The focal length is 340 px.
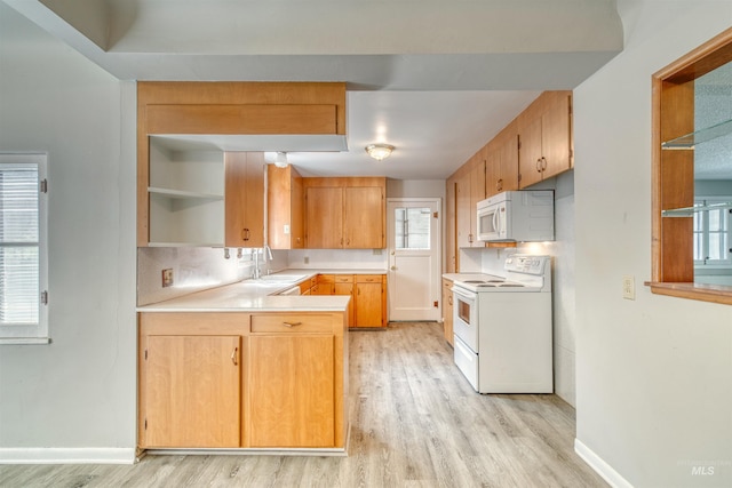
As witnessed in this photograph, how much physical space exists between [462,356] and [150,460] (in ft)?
8.42

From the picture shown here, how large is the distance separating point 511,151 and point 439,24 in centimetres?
169

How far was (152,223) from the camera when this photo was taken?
212 cm

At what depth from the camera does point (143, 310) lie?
1.98 m

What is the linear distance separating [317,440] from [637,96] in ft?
7.89

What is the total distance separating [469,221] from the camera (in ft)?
13.9

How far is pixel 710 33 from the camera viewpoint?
1239 millimetres

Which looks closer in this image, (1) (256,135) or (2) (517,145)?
(1) (256,135)

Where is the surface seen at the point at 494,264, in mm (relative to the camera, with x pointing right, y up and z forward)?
(1575, -252, 4195)

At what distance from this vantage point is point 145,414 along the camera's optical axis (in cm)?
199

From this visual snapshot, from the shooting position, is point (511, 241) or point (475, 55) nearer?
point (475, 55)

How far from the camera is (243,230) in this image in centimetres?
271

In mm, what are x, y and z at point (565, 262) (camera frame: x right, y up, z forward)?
(1615, -148, 2773)

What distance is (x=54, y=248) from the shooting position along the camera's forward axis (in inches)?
77.8

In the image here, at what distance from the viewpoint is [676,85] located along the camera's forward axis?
4.74ft

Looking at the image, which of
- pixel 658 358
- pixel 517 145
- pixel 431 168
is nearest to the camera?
pixel 658 358

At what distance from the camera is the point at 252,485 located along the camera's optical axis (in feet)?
5.84

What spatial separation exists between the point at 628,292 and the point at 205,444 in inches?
94.6

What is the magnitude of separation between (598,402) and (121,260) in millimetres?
2786

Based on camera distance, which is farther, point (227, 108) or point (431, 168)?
point (431, 168)

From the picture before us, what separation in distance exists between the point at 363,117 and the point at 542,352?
2495 millimetres

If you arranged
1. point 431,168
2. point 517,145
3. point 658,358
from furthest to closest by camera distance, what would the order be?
point 431,168 → point 517,145 → point 658,358

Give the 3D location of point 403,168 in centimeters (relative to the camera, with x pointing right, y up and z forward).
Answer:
(52, 107, 484)
